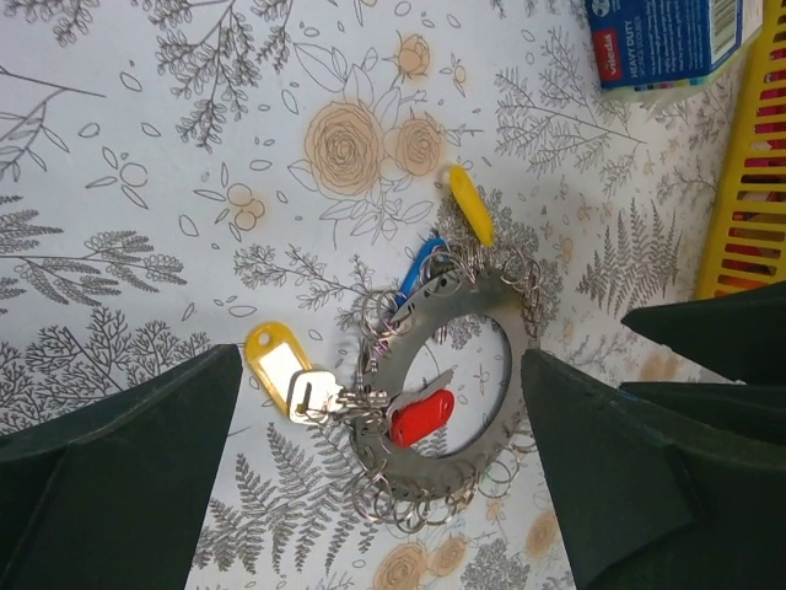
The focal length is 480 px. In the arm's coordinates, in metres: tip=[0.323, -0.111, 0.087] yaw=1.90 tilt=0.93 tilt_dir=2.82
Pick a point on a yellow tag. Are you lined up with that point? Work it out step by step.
Yellow tag: pixel (274, 353)
Spot straight below the gripper: (277, 318)
Offset right in the picture ≈ -0.003 m
Offset up in the picture ≈ -0.015 m
Picture right, in the arm's axes = (cos(yaw), sin(yaw)) = (cos(1.90), sin(1.90)) = (-0.323, 0.946)
Picture up, in the arm's axes = (-sin(yaw), cos(yaw)) = (-0.946, -0.323)
Move = offset right · picture right + offset up · picture up = -0.003 · (-0.323, 0.946) + (-0.015) · (-0.946, -0.323) = (0.015, 0.002) m
New position = tip + move = (0.323, -0.111) + (0.015, 0.002) = (0.338, -0.109) m
Length of the move = √(0.015² + 0.002²) = 0.015 m
Lined up (within 0.02 m)? 0.015 < 0.02, so yes
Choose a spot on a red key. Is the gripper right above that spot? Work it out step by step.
Red key: pixel (424, 417)
Spot straight below the gripper: (277, 318)
Offset right in the picture ≈ 0.080 m
Offset up in the picture ≈ -0.064 m
Picture right, in the arm's axes = (cos(yaw), sin(yaw)) = (cos(1.90), sin(1.90)) = (-0.323, 0.946)
Picture up, in the arm's axes = (-sin(yaw), cos(yaw)) = (-0.946, -0.323)
Move = offset right · picture right + offset up · picture up = 0.080 · (-0.323, 0.946) + (-0.064) · (-0.946, -0.323) = (0.035, 0.096) m
New position = tip + move = (0.323, -0.111) + (0.035, 0.096) = (0.358, -0.015) m
Length of the move = √(0.035² + 0.096²) = 0.102 m
Lined up (within 0.02 m)? 0.102 ≥ 0.02, so no
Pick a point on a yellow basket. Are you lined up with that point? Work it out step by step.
Yellow basket: pixel (746, 242)
Spot straight below the gripper: (277, 318)
Offset right in the picture ≈ 0.421 m
Offset up in the picture ≈ 0.017 m
Picture right, in the arm's axes = (cos(yaw), sin(yaw)) = (cos(1.90), sin(1.90)) = (-0.323, 0.946)
Picture up, in the arm's axes = (-sin(yaw), cos(yaw)) = (-0.946, -0.323)
Move = offset right · picture right + offset up · picture up = 0.421 · (-0.323, 0.946) + 0.017 · (-0.946, -0.323) = (-0.152, 0.393) m
New position = tip + move = (0.323, -0.111) + (-0.152, 0.393) = (0.171, 0.282) m
Length of the move = √((-0.152)² + 0.393²) = 0.421 m
Lined up (within 0.02 m)? 0.421 ≥ 0.02, so no
